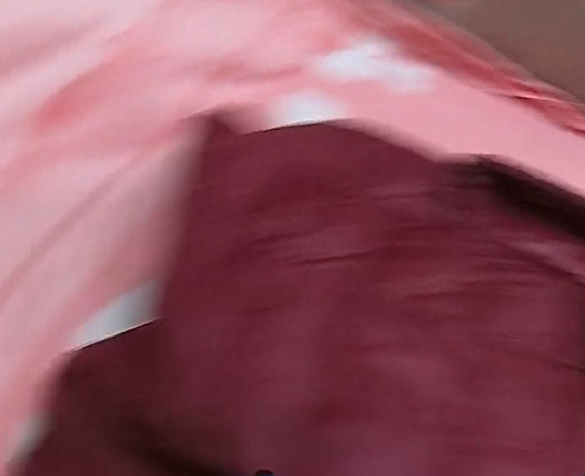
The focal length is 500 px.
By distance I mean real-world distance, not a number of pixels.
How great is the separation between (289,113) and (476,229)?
0.509ft

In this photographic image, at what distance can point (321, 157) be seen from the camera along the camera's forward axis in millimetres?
283

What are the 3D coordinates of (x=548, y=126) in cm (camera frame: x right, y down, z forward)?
(24.2, -11.9, 43.8)

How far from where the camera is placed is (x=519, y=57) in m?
0.44

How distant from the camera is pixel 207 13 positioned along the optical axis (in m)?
0.36

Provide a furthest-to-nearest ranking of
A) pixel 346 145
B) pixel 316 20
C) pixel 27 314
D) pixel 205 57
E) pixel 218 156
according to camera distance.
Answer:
pixel 316 20, pixel 205 57, pixel 346 145, pixel 218 156, pixel 27 314

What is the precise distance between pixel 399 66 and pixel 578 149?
7.45 inches

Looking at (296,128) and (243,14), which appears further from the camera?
(243,14)

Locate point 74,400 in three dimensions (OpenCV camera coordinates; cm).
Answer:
(-8.3, 5.3, 16.3)

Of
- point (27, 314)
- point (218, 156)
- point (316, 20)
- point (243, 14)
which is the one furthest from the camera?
point (316, 20)

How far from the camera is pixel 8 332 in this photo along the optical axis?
18.3 centimetres

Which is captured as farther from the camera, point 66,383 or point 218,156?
point 218,156

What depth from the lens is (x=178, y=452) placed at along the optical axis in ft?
0.49

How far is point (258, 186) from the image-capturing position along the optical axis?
10.02 inches

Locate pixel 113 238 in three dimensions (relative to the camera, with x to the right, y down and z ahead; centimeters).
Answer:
(-8.9, -0.3, 23.5)

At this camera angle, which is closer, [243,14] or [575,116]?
[243,14]

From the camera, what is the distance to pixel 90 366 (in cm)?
17.3

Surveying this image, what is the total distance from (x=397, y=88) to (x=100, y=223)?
0.866 feet

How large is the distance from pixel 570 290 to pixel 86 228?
269 mm

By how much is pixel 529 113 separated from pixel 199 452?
44.3 centimetres

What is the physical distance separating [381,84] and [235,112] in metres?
0.13

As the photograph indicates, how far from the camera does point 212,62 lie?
0.34 m

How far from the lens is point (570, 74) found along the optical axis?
0.42 m
